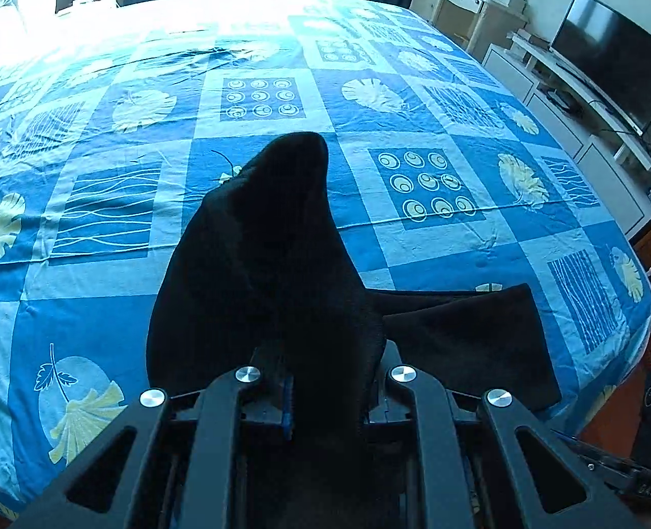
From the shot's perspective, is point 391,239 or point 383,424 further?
point 391,239

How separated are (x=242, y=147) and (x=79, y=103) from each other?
41.8cm

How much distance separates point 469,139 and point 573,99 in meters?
1.57

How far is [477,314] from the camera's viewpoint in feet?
0.95

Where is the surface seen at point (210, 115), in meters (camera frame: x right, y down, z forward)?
(-0.190, -0.240, 0.447)

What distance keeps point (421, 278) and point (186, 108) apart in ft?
1.50

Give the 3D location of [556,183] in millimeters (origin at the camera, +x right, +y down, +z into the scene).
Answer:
(503, -164, 527)

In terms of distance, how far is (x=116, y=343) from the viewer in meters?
0.25

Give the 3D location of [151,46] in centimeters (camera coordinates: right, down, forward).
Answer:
(-46.2, -55.8, 57.7)

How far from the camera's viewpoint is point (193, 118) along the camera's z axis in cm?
43.8

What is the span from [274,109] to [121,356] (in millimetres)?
438

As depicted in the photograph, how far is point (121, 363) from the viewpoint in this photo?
241mm

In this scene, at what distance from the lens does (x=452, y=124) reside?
55.1cm

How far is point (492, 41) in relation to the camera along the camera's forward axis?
1.60m

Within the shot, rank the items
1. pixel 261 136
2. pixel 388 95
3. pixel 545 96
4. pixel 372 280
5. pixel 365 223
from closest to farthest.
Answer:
pixel 372 280 → pixel 365 223 → pixel 261 136 → pixel 388 95 → pixel 545 96

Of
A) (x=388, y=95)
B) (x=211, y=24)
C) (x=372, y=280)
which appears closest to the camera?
(x=372, y=280)

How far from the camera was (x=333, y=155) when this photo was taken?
0.44 m

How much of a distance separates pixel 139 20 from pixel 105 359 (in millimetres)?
1137

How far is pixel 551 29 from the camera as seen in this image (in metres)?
1.28

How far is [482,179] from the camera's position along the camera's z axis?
1.545 feet

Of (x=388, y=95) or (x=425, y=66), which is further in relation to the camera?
(x=425, y=66)

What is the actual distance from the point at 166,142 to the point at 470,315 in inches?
18.14

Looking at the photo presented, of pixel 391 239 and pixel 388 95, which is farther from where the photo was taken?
pixel 388 95
